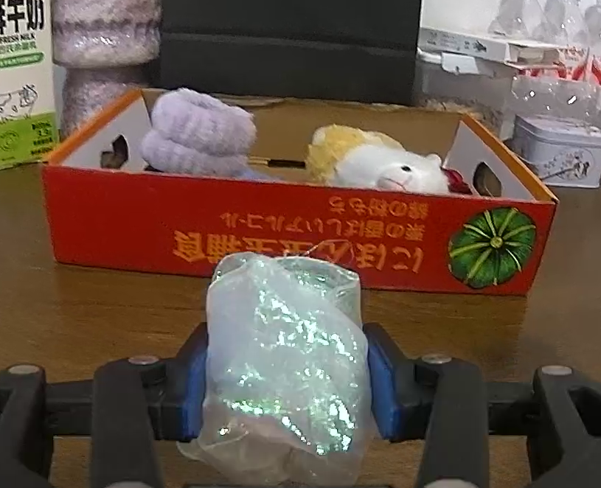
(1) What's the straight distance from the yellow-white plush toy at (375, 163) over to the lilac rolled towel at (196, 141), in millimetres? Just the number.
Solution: 124
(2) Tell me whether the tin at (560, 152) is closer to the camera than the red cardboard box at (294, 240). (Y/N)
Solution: N.
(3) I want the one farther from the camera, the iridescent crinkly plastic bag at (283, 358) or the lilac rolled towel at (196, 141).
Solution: lilac rolled towel
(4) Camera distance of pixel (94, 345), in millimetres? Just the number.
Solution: 278
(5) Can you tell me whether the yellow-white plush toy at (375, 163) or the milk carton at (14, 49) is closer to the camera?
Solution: yellow-white plush toy
